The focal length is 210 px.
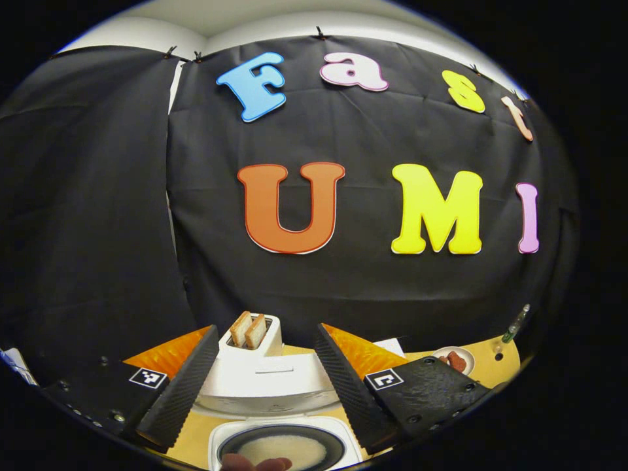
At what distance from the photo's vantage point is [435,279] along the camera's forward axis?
0.574 metres

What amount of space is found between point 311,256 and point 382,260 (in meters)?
0.207

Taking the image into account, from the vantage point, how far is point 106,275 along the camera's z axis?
1.076 ft

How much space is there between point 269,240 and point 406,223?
0.404 metres

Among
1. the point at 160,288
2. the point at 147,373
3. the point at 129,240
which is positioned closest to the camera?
the point at 147,373

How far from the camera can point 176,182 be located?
534mm

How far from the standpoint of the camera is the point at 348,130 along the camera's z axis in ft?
1.756

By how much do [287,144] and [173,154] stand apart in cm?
37.2

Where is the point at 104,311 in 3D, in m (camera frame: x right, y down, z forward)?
(-0.540, 0.234, 0.303)

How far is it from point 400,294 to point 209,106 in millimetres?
921

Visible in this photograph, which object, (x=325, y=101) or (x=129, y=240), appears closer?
(x=129, y=240)

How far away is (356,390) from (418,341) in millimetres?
722

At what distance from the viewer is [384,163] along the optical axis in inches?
21.36

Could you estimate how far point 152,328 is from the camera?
1.454 ft

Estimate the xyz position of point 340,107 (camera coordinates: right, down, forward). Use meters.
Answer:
(0.102, -0.434, 0.520)

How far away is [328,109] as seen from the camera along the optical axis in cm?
52.5

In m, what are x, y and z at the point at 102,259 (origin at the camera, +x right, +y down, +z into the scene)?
(-0.524, 0.068, 0.318)

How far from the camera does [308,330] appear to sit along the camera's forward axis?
618 millimetres

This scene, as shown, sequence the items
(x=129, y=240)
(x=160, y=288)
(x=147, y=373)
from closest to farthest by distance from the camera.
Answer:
(x=147, y=373)
(x=129, y=240)
(x=160, y=288)

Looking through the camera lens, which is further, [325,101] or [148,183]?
[325,101]

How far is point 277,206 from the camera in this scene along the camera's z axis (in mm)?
580

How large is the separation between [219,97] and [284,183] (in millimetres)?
430
